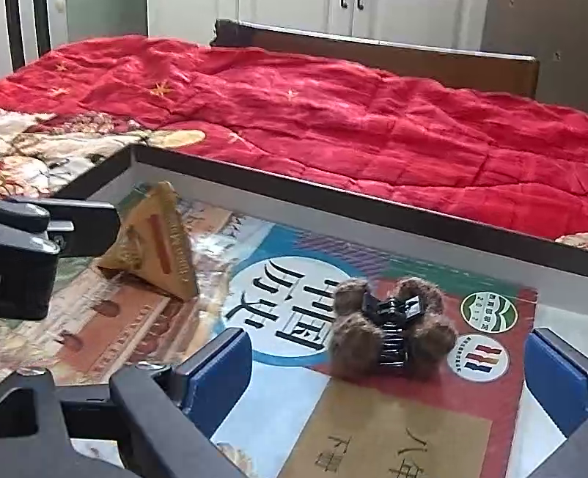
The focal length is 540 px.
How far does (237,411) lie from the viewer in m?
0.223

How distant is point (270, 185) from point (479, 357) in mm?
155

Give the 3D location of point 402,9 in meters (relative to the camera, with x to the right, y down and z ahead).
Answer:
(0.331, -0.736, 1.623)

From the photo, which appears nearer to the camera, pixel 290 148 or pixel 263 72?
pixel 290 148

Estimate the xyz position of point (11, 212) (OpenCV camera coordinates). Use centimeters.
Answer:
(-7.6, -0.6, 13.2)

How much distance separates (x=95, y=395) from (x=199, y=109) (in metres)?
0.427

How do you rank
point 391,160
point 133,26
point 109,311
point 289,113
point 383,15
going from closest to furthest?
point 109,311
point 391,160
point 289,113
point 383,15
point 133,26

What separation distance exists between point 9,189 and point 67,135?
0.090 m

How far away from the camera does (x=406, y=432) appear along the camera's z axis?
21.1 cm

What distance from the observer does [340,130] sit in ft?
1.477

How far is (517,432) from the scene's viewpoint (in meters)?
0.207

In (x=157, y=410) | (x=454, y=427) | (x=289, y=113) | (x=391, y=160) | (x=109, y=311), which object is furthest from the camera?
(x=289, y=113)

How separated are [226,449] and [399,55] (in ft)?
1.940

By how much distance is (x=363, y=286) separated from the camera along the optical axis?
241 mm

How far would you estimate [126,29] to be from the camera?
7.028ft

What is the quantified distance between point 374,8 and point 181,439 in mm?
1787

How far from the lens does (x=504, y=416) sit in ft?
0.700

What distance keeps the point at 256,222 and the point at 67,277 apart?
118 mm

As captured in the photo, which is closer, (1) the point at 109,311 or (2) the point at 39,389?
(2) the point at 39,389

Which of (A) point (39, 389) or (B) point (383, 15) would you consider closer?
(A) point (39, 389)

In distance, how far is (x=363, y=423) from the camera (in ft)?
0.710

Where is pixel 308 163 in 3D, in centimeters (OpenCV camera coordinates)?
(1.0, -5.6, 40.8)

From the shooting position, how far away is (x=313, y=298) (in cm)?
27.9
